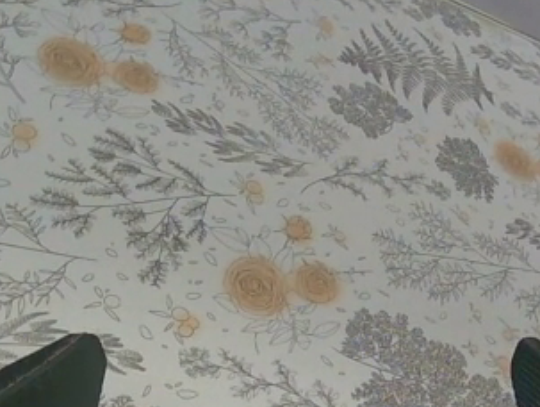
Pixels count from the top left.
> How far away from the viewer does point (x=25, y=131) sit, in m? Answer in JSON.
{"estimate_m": 0.406}
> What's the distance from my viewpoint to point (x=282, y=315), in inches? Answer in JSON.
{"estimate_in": 15.9}
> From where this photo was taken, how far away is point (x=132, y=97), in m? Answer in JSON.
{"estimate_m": 0.452}
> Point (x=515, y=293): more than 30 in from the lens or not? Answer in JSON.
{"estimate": false}
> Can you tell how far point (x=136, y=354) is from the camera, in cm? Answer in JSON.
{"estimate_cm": 35.5}
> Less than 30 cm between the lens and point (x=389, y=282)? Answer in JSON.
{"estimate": false}
